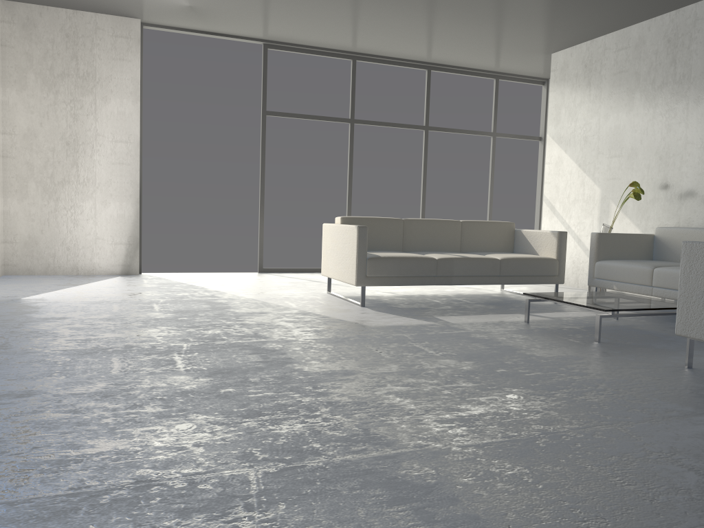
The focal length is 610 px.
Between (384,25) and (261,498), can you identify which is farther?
(384,25)

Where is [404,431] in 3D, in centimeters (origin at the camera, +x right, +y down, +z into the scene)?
(16, 52, 188)

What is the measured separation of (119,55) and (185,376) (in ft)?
14.9

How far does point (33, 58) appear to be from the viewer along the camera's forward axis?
18.5 ft

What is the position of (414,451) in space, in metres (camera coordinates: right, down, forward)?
(0.18, 0.53, 1.72)

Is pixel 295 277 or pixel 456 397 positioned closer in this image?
pixel 456 397

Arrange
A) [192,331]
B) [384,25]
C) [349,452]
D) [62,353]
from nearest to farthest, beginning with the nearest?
1. [349,452]
2. [62,353]
3. [192,331]
4. [384,25]

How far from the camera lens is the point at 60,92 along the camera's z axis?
5733 millimetres

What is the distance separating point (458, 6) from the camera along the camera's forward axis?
17.3 feet

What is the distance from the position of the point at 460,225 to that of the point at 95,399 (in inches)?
151

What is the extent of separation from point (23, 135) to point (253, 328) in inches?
144

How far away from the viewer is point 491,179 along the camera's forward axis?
304 inches

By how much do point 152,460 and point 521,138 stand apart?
280 inches

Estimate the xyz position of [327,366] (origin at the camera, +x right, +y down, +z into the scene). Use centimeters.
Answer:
(-11, 45, 267)

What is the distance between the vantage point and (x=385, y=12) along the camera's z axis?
18.0ft

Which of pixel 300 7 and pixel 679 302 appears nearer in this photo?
pixel 679 302

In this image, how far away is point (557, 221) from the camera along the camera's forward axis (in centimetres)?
658

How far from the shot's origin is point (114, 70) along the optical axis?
5.88 metres

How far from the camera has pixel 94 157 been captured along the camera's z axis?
19.3ft

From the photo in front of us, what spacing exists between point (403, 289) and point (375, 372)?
3.06 metres

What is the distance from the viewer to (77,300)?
432 centimetres

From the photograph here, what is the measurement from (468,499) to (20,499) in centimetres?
102

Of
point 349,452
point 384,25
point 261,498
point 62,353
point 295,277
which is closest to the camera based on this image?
point 261,498
